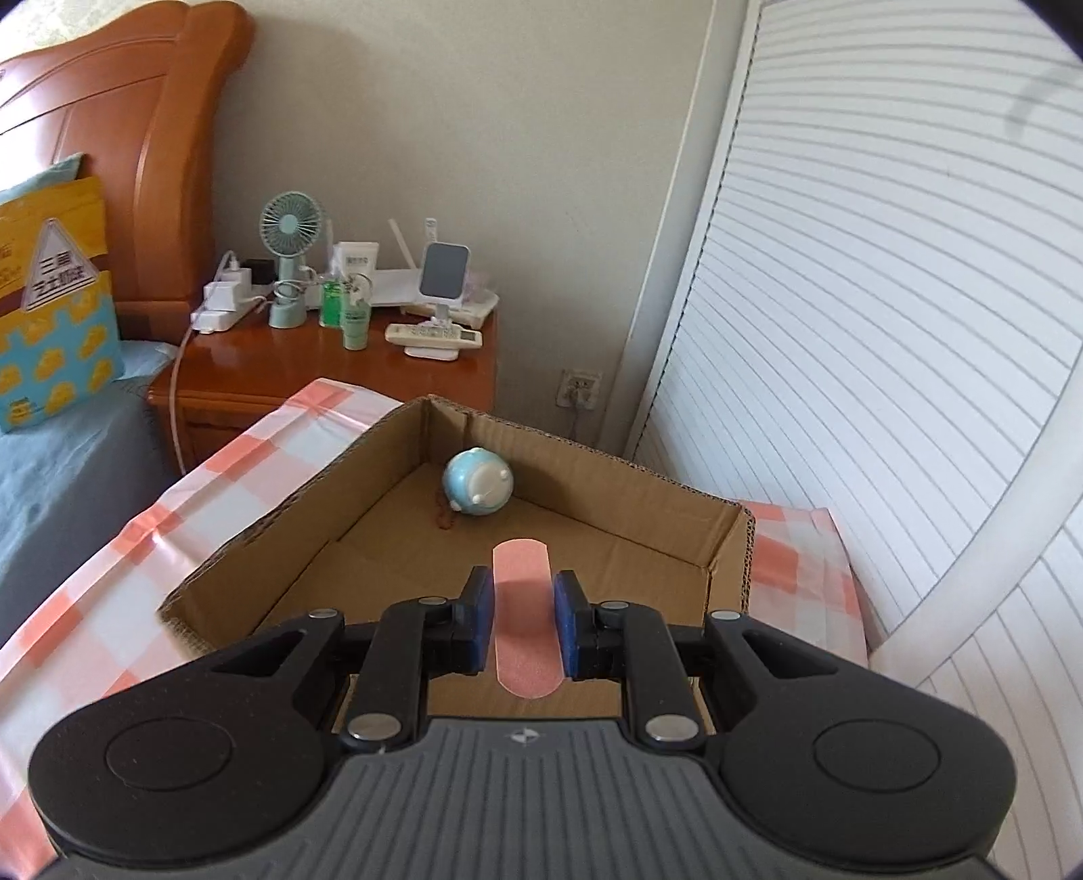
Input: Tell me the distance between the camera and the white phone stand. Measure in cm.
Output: roughly 65.8 centimeters
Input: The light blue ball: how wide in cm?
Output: roughly 4.6 centimeters
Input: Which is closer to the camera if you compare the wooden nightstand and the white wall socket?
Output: the wooden nightstand
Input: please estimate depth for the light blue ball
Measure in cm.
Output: roughly 32.8 centimeters
